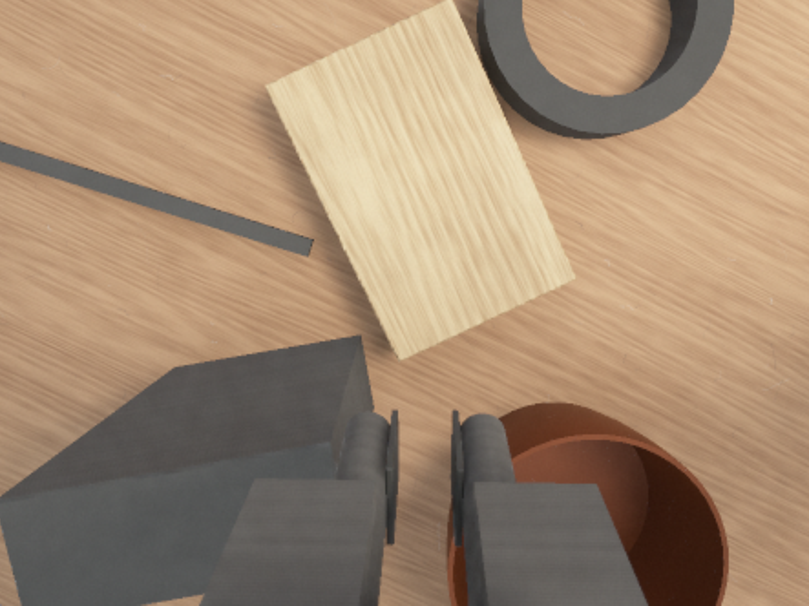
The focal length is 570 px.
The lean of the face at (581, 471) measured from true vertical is 90 deg.
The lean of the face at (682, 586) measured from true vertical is 6 deg.
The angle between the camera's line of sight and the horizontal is 80 deg.
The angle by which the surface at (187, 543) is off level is 0 deg.
